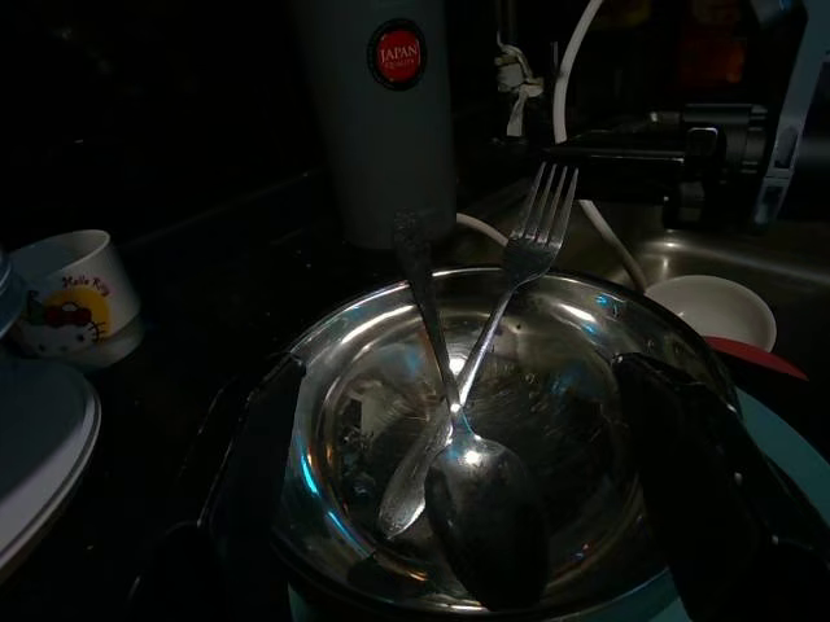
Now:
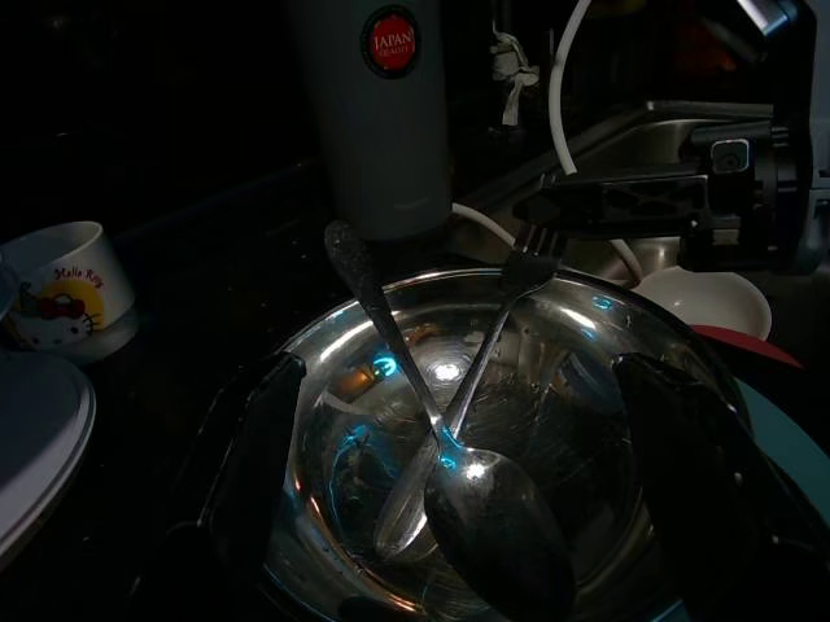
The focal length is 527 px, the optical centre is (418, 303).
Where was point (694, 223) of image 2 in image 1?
moved
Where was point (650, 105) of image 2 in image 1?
[653, 116]
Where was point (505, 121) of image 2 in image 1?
[509, 131]
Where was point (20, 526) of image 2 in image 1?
[24, 535]
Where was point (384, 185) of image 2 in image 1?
[389, 196]
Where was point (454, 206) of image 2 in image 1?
[458, 216]
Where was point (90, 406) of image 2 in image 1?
[95, 413]
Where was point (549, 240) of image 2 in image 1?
moved
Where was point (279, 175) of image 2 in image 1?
[285, 185]
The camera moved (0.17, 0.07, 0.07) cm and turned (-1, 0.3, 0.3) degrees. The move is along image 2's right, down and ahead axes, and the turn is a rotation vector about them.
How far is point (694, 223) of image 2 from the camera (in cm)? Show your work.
Same point in image 1: it moved, so can't triangulate
Estimated depth ≈ 19.5 cm
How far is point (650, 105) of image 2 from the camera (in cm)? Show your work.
Same point in image 1: (653, 116)
Lens distortion: small
With the camera's turn undone = (653, 116) rotated by (1, -0.3, -0.3) degrees = (650, 105)
Parallax in x = 650 - 650 = 0 px, too small to triangulate
Estimated depth ≈ 74.8 cm
